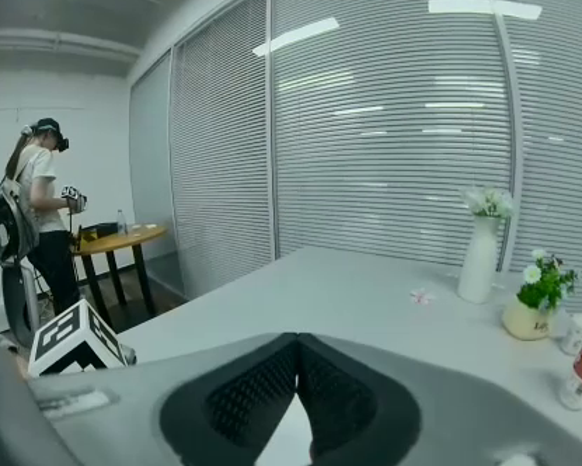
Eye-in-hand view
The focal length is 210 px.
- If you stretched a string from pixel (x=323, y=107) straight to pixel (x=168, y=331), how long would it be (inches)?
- 41.2 in
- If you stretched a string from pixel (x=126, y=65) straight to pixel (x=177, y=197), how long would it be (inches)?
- 88.1 in
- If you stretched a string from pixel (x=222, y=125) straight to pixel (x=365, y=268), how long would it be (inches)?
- 47.8 in
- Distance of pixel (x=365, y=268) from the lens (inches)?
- 30.3 in
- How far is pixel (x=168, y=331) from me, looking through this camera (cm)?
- 43.6 cm
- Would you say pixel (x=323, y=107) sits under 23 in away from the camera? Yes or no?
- No
